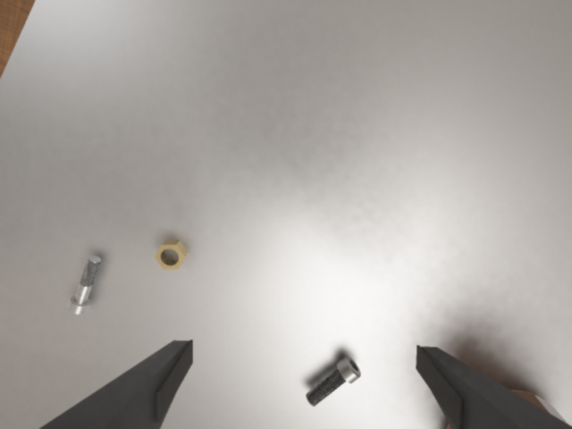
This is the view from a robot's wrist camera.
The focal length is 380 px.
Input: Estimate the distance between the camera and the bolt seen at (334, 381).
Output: Along the camera's viewing axis, the bolt seen at (334, 381) is 19.9 cm out.
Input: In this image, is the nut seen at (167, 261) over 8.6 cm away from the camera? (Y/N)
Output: Y
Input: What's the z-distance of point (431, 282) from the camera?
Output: The depth of point (431, 282) is 19.2 cm.
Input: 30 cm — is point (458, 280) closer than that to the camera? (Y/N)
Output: Y
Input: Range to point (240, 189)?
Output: The depth of point (240, 189) is 18.0 cm.
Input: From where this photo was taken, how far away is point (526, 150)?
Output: Along the camera's viewing axis, point (526, 150) is 17.3 cm out.
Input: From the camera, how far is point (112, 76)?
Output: The photo places point (112, 76) at a depth of 16.6 cm.
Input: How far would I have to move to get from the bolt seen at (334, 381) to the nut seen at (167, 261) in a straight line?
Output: Measured point to point, the bolt seen at (334, 381) and the nut seen at (167, 261) are 10.7 cm apart.
